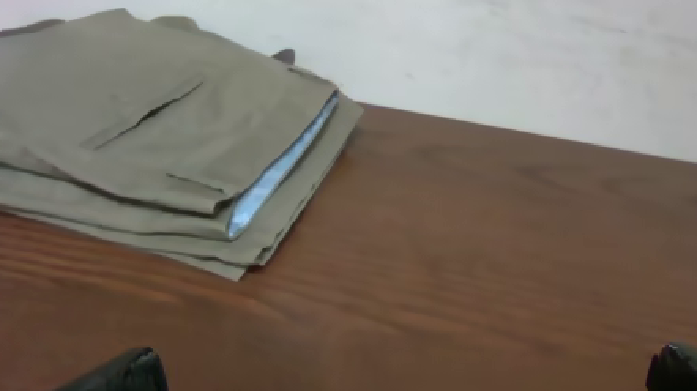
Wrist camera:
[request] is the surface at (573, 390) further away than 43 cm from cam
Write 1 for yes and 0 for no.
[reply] 0
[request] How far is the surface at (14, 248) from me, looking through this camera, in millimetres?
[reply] Its depth is about 343 mm.
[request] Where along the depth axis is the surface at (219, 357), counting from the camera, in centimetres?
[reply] Estimated at 29.2 cm.
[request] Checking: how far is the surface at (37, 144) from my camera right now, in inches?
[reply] I'd say 14.9 in.
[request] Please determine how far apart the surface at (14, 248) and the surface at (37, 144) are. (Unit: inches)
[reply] My estimate is 3.1 in.
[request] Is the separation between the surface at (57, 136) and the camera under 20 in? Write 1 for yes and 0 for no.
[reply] 1
